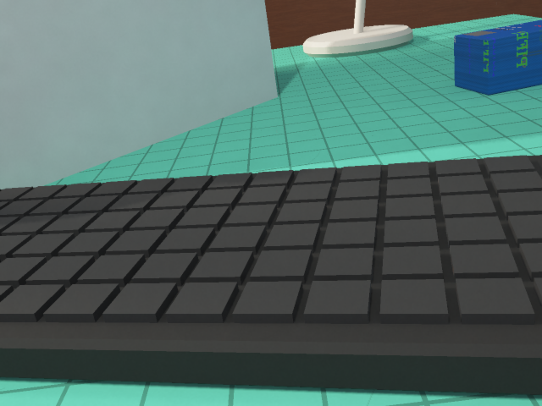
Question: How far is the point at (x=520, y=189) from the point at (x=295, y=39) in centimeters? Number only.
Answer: 348.1

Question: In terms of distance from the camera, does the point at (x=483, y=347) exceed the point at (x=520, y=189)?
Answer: No

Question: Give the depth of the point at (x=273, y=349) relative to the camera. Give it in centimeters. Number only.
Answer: 13.7

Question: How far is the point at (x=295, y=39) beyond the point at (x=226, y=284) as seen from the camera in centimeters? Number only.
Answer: 335.8

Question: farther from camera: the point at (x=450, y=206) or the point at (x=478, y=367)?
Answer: point at (x=450, y=206)

